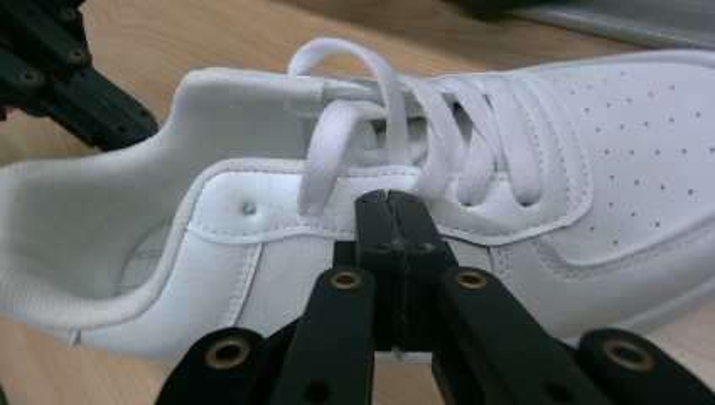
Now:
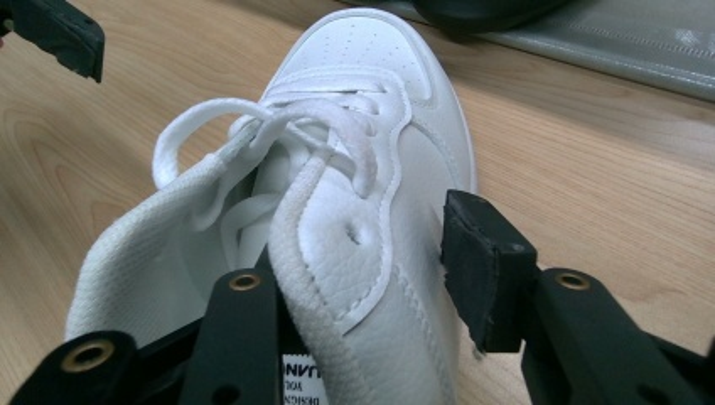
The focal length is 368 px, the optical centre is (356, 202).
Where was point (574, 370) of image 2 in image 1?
on the gripper
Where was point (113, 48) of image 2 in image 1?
[139, 45]
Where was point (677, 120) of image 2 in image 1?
out of view
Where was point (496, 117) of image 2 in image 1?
hidden
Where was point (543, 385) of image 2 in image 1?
on the gripper
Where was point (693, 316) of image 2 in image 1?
out of view
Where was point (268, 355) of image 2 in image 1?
on the gripper
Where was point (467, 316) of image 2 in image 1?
on the gripper
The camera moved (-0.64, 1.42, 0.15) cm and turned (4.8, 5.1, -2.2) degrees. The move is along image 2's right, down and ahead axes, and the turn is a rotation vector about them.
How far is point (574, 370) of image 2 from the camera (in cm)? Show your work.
Same point in image 1: it moves with the camera, so can't triangulate
Depth by eye: about 5.4 cm
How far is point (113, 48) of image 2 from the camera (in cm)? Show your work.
Same point in image 1: (139, 45)
Lens distortion: small
With the camera's turn undone = (139, 45) rotated by (-4.8, -5.1, 2.2) degrees = (107, 64)
Shift in y = 64 - 48 = 16 px
Pixels from centre = 64 - 202 = -138 px
Depth = (focal length * move down - pixels from centre * move ahead) / shift = (368 * 1.42 - (-138) * 0.15) / 16 = (522.56 - (-20.7)) / 16 = 543.26 / 16 = 34.0 cm
